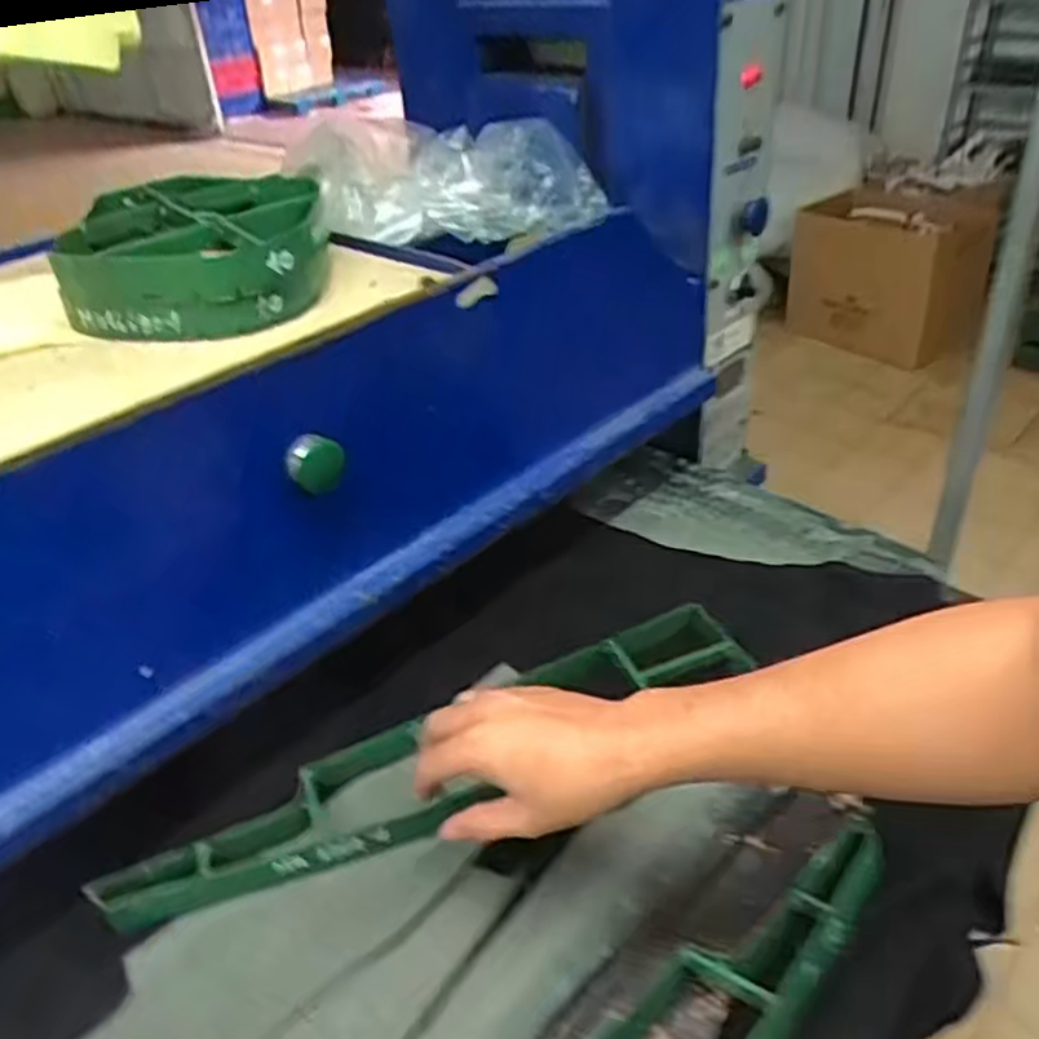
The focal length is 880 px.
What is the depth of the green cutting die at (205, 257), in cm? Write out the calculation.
Edge pixels: (48, 261), (328, 256)
Actual size ≈ 22.7 cm
Size in the image = √((328 − 48)² + (261 − 256)²) = 280 px
Depth = focal length × actual size / size in the image = 880 × 22.7 / 280 = 71.3 cm
